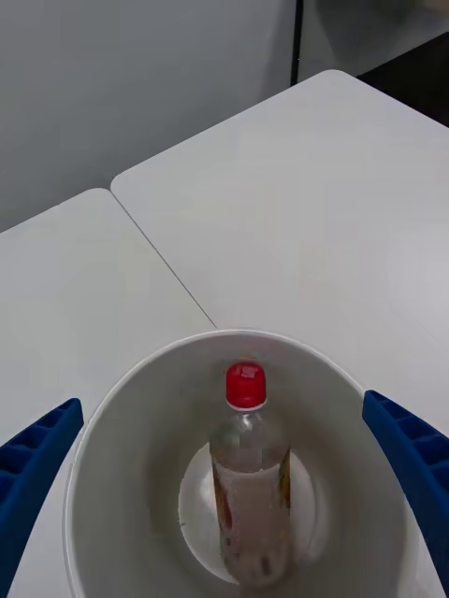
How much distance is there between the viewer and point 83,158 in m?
1.486

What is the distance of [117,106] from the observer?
4.671 ft

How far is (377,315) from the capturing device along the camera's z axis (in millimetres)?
513

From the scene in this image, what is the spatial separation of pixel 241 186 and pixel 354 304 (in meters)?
0.300

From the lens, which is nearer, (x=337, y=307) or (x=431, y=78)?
(x=337, y=307)

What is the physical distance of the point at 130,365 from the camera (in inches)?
20.12

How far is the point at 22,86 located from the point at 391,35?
6.329ft

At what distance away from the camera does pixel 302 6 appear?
158.3 cm

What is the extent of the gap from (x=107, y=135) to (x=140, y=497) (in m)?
1.486

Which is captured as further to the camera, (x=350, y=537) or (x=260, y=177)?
(x=260, y=177)

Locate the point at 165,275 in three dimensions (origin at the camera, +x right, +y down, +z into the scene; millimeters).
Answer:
(-88, -42, 587)

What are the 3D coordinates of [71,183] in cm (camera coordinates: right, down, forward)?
(-62.2, -49.5, 152.7)

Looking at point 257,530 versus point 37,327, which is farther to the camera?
point 37,327

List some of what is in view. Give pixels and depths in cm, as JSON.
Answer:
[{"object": "bottle", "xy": [249, 476], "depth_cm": 27.7}]

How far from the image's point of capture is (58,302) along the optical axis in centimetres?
57.7

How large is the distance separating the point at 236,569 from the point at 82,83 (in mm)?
1500

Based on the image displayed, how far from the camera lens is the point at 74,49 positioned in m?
1.216

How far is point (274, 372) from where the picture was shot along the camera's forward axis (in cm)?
30.7
